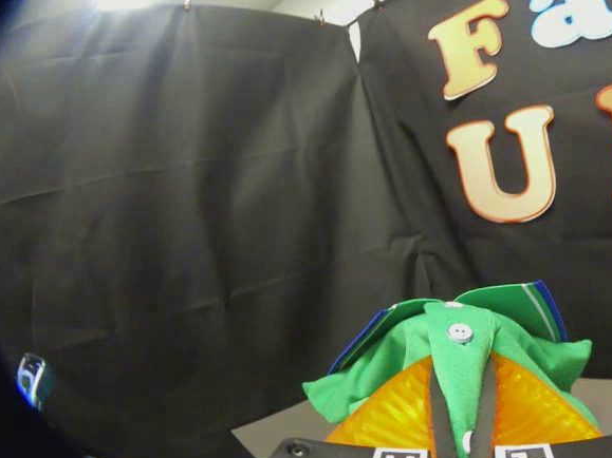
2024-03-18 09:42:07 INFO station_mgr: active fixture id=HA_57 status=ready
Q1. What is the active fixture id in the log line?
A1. The active fixture id is HA_57.

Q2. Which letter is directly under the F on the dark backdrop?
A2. U

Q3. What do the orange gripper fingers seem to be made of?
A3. Flexible plastic or rubber

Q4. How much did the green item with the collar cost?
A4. I can't tell its price from the photo.

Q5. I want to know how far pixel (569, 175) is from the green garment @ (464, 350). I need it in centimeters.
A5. 77.5

